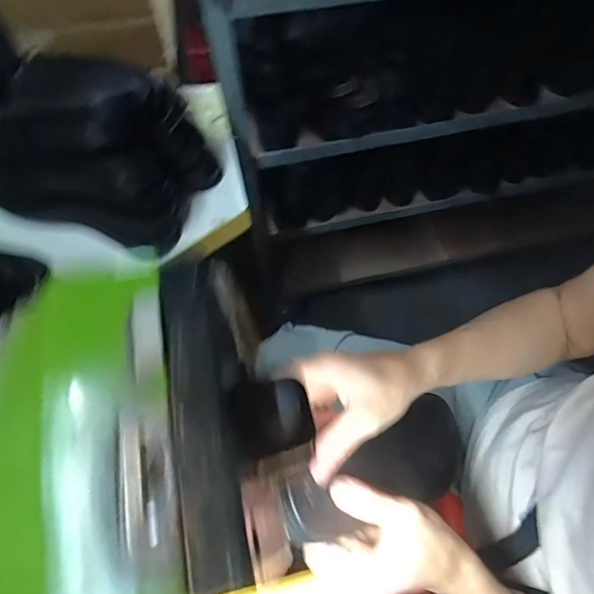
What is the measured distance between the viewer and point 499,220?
1.102 metres

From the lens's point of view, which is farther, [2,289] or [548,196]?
[548,196]

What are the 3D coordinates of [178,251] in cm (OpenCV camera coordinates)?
(-14.6, -5.5, 54.8)

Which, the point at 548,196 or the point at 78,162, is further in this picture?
the point at 548,196

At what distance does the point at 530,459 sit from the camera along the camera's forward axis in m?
0.383

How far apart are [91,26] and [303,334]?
0.520m

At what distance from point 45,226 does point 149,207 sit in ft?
0.520

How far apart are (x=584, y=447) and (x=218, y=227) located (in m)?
0.458

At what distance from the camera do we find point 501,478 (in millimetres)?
393

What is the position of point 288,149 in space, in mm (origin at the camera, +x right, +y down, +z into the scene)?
(-8, -250, 741)

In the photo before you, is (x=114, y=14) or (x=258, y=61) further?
(x=258, y=61)

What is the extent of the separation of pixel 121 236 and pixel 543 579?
0.570 meters

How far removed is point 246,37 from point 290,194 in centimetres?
30.1

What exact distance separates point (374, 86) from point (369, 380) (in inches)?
22.62

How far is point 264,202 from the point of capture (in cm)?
88.4

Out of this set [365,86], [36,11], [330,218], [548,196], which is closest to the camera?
[36,11]

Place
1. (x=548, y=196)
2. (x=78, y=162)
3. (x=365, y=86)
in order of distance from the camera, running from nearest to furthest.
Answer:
(x=78, y=162)
(x=365, y=86)
(x=548, y=196)

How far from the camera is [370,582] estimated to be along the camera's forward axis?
10.14 inches

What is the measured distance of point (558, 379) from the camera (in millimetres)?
448

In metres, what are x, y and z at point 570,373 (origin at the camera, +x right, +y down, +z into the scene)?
(0.325, 0.092, 0.464)

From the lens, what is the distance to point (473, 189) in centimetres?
98.1

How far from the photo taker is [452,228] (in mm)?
1111

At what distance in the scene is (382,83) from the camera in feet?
2.279
